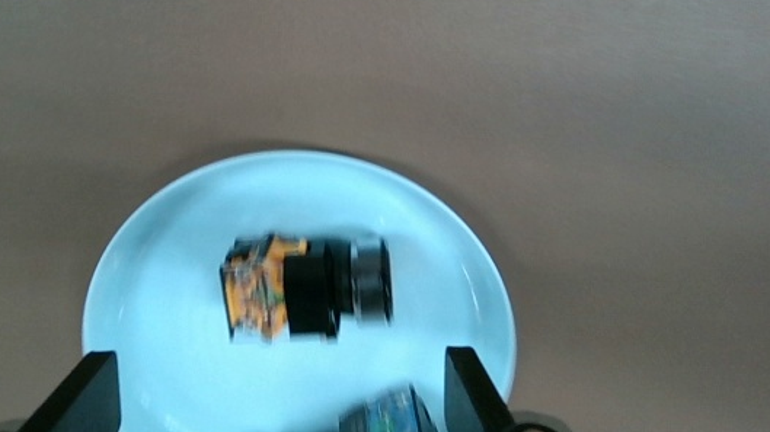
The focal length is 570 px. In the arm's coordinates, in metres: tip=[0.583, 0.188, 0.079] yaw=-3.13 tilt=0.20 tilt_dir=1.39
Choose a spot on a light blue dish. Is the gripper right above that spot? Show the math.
Light blue dish: pixel (207, 399)
Spot straight below the gripper: (301, 257)
Gap right in the image ≈ -0.049 m
Gap up in the image ≈ -0.085 m
Image right, in the arm's axes = (cos(yaw), sin(yaw)) = (cos(-3.13), sin(-3.13)) = (-1.000, -0.012)
Image up, in the arm's axes = (-sin(yaw), cos(yaw)) = (0.012, -1.000)
Move = gap right * image right + gap up * image up = -0.049 * (-1.000, -0.012) + (-0.085) * (0.012, -1.000) = (0.048, 0.086) m
Goal = tip + move = (0.583, 0.188) + (0.048, 0.086) = (0.631, 0.274) m
Distance to move = sqrt(0.048^2 + 0.086^2) = 0.098 m
Lined up (within 0.02 m)? 0.098 >= 0.02, so no
